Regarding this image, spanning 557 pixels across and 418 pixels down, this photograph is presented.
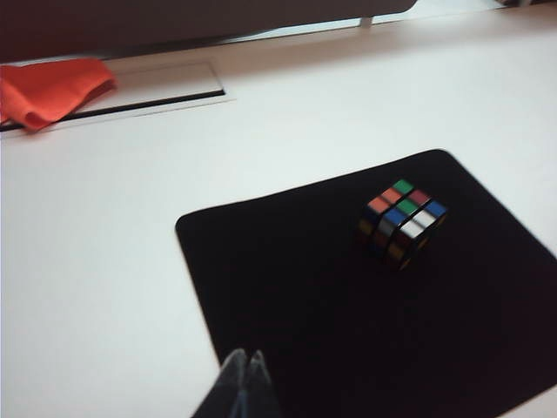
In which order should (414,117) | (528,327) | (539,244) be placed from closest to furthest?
(528,327)
(539,244)
(414,117)

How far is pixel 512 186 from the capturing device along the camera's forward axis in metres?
0.495

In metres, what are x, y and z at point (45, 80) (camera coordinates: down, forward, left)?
(-0.177, 0.541, 0.328)

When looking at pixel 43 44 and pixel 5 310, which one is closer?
pixel 5 310

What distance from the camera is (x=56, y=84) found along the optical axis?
0.536m

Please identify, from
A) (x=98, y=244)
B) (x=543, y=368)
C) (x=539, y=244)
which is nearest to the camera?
(x=543, y=368)

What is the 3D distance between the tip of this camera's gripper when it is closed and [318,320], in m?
0.273

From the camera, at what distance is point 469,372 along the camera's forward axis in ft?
1.101

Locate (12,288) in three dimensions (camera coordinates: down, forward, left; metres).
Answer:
(0.072, 0.362, 0.249)

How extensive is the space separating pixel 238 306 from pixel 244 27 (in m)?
0.487

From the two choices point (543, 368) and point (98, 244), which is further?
point (98, 244)

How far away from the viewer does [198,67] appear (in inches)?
24.52

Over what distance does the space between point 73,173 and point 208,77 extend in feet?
0.833

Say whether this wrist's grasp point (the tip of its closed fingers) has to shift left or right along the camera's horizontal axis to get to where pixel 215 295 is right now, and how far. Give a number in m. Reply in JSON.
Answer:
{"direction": "left", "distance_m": 0.056}

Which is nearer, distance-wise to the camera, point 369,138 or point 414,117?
point 369,138

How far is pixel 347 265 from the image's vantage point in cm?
39.9

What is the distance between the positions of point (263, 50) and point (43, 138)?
0.364 m

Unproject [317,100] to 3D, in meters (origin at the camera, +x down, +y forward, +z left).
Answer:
(-0.163, 0.588, -0.047)

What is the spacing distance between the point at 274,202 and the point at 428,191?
0.613 ft

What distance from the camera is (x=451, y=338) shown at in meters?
0.355

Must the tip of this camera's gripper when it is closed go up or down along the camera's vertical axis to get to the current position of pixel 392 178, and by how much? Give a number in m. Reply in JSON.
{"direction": "up", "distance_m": 0.076}

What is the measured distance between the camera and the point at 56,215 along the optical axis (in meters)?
0.419

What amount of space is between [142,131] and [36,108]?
127mm

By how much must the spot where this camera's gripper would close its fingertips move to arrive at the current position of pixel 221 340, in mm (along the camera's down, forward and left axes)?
(74, 246, 46)

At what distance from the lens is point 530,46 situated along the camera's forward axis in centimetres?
75.1

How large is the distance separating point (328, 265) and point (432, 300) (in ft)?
0.341

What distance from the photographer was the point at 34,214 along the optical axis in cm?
41.8
